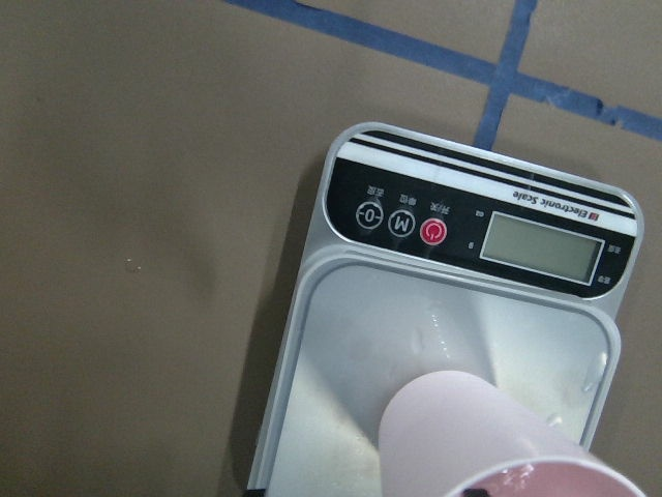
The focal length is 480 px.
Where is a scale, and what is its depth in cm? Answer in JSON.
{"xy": [453, 256], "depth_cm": 21.5}
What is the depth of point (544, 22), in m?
0.22
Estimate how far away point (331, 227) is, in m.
0.21
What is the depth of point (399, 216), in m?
0.21
